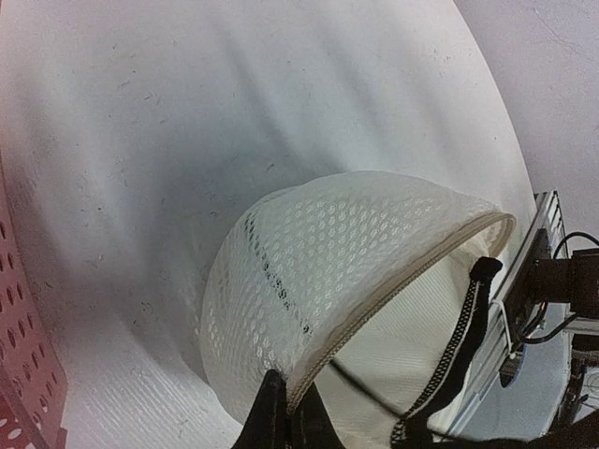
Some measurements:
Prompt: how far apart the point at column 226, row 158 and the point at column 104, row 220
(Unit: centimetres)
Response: Roughly 8.0 centimetres.

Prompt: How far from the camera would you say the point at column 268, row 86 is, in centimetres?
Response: Roughly 20.6 centimetres.

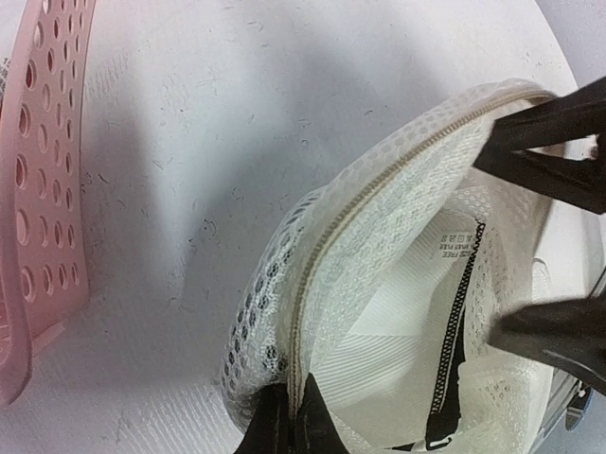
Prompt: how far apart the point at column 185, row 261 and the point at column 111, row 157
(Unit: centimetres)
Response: Roughly 6.2 centimetres.

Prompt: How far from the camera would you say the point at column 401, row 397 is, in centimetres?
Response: Roughly 14.3 centimetres.

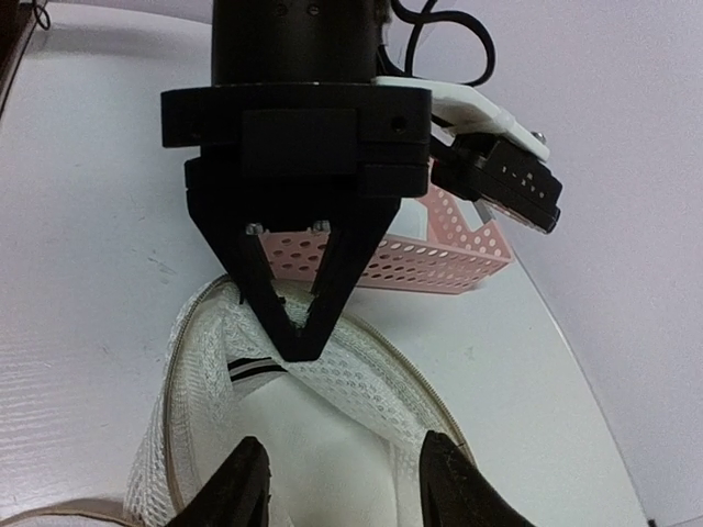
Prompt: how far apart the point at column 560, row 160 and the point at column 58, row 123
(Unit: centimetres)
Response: Roughly 71.9 centimetres.

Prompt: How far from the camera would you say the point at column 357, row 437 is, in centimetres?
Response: Roughly 25.8 centimetres.

